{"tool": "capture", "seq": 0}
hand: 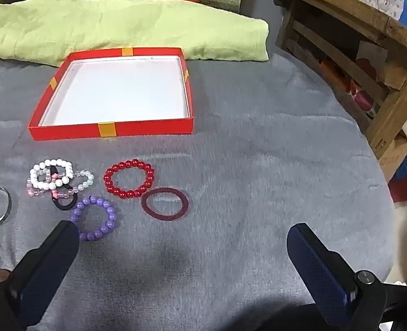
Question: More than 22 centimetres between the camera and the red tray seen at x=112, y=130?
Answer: yes

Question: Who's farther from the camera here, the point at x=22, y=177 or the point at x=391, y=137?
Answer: the point at x=391, y=137

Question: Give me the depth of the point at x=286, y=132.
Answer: 41.9 centimetres

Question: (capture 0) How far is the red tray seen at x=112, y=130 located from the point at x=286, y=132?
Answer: 28.8 centimetres

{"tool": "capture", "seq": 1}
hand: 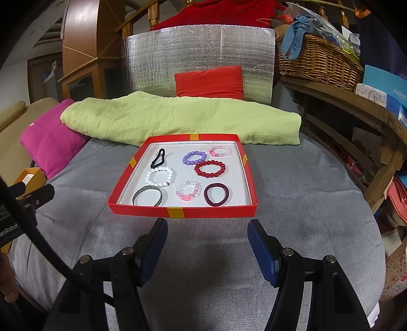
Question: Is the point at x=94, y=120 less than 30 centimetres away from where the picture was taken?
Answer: no

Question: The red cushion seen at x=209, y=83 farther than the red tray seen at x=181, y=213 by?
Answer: 54.2 centimetres

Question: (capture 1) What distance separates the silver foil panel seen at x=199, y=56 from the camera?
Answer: 74.5 centimetres

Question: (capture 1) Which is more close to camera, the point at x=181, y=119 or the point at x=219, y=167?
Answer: the point at x=219, y=167

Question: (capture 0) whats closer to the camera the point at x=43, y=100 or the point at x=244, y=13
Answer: the point at x=43, y=100

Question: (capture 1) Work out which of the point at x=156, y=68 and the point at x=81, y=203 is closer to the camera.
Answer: the point at x=81, y=203

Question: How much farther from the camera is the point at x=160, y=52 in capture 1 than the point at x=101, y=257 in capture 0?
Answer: 48.1 centimetres

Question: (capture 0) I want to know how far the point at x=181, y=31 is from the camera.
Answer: 53.7 centimetres

